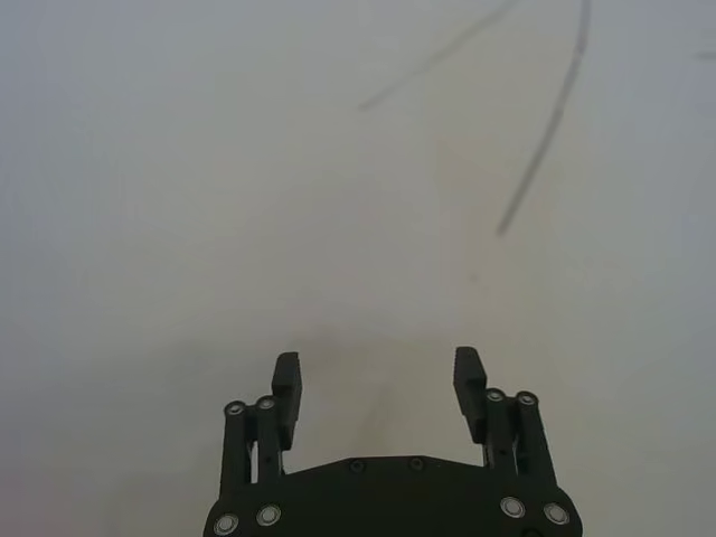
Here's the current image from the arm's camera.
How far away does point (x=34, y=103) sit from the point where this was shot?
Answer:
The depth is 15.9 cm.
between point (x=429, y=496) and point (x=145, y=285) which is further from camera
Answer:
Farther: point (x=145, y=285)
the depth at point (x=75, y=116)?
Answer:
Somewhere near 16.1 cm.
